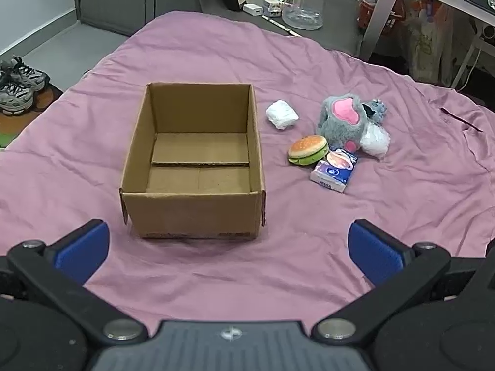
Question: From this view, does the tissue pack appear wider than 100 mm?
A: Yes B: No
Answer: B

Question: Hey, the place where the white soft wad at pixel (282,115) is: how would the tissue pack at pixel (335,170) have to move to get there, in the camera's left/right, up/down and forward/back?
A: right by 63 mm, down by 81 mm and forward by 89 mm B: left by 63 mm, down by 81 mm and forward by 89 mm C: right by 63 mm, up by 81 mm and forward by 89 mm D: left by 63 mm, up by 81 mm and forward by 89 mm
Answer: D

